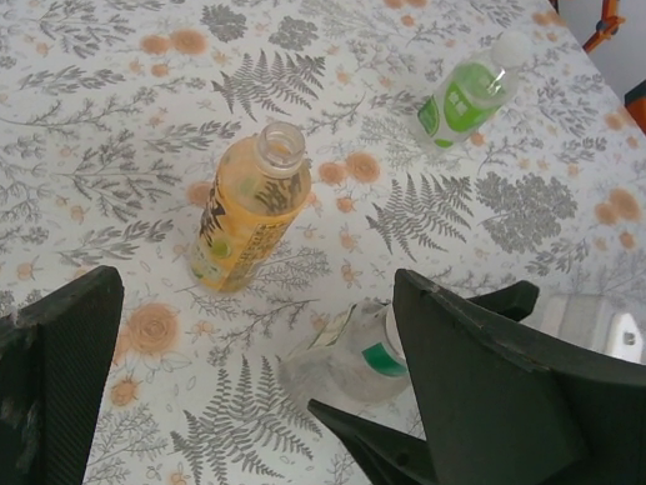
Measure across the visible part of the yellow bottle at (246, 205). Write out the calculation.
Actual size ≈ 5.7 cm
Edge pixels: (210, 193), (292, 221)
Size in the image = √((292 - 210)² + (221 - 193)²) = 87 px
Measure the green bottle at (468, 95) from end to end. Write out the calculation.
Actual size ≈ 13.7 cm
Edge pixels: (426, 134), (528, 42)
Size in the image = √((528 - 426)² + (134 - 42)²) = 137 px
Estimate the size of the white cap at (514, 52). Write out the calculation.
Actual size ≈ 3.4 cm
Edge pixels: (498, 37), (523, 61)
Size in the image = √((523 - 498)² + (61 - 37)²) = 35 px
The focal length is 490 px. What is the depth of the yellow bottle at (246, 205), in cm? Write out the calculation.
Depth = focal length · actual size / size in the image = 490 · 5.7 / 87 = 32.1 cm
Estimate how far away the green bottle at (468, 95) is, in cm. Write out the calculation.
Depth = focal length · actual size / size in the image = 490 · 13.7 / 137 = 49.0 cm
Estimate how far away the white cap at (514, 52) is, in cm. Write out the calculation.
Depth = focal length · actual size / size in the image = 490 · 3.4 / 35 = 47.6 cm
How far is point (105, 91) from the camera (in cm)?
52.2
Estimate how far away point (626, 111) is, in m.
0.71
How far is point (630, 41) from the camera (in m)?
0.76
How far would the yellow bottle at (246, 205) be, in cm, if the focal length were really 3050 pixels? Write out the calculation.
Depth = focal length · actual size / size in the image = 3050 · 5.7 / 87 = 199.8 cm
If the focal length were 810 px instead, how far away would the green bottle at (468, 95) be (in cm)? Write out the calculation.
Depth = focal length · actual size / size in the image = 810 · 13.7 / 137 = 81.0 cm
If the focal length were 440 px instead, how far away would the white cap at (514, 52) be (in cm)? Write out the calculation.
Depth = focal length · actual size / size in the image = 440 · 3.4 / 35 = 42.7 cm
